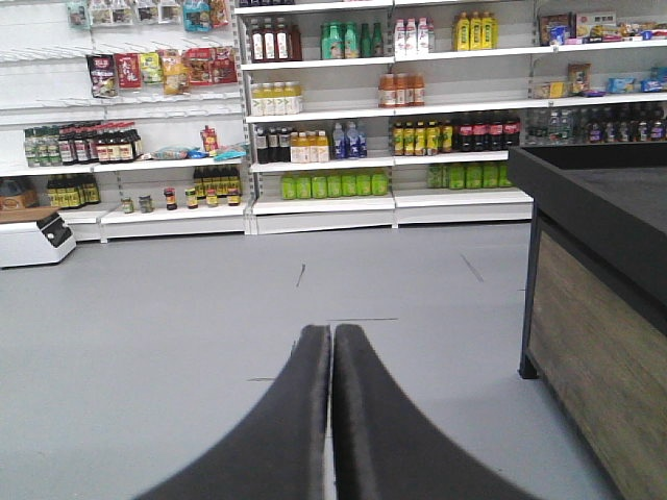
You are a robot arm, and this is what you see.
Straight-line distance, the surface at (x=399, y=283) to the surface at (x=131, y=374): 1.20 metres.
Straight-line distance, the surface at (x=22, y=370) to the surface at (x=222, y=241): 1.38 metres.
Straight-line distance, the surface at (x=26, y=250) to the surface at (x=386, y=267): 1.95 metres.
